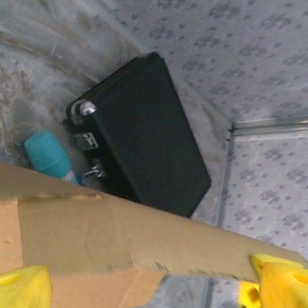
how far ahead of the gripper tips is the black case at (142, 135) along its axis 16.2 in.
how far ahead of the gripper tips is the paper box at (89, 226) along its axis 2.5 in.
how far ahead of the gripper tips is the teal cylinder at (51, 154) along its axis 12.1 in.
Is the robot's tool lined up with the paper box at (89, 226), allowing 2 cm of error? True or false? False.
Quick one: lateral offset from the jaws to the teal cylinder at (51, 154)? 5.2 in to the left.
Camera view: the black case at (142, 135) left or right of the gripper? Left.
